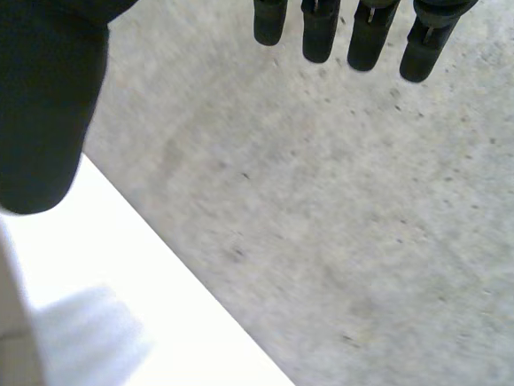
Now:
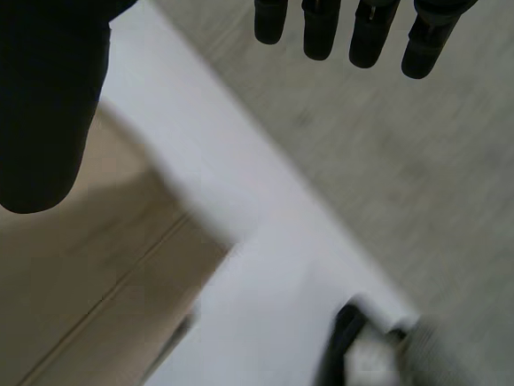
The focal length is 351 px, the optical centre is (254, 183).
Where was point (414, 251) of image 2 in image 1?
out of view
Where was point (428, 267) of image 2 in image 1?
out of view
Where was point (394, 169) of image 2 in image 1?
[339, 309]
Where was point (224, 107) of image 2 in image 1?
[142, 249]
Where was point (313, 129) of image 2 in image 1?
[247, 265]
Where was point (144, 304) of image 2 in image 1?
out of view
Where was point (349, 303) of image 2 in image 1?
out of view
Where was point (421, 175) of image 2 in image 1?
[368, 315]
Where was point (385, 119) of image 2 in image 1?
[324, 255]
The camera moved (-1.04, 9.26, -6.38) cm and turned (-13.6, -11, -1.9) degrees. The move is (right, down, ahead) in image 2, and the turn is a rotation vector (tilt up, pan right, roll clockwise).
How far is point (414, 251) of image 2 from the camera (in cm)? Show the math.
In image 1: out of view, so can't triangulate
Depth by eye ≈ 59.5 cm
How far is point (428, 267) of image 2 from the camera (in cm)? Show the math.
In image 1: out of view, so can't triangulate
Depth by eye ≈ 59.3 cm
